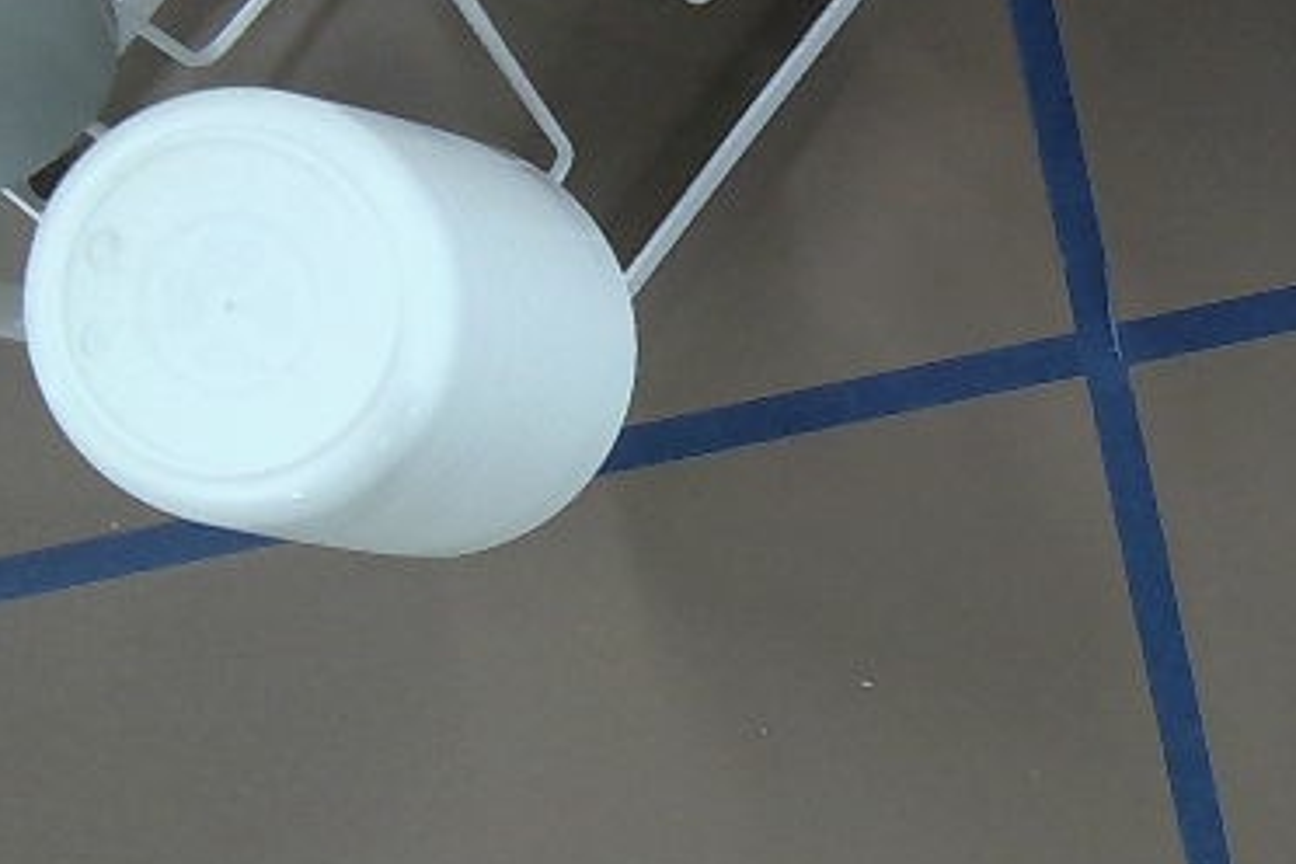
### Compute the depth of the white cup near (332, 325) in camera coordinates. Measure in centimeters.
20.4

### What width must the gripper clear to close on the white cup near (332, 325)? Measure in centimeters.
5.7

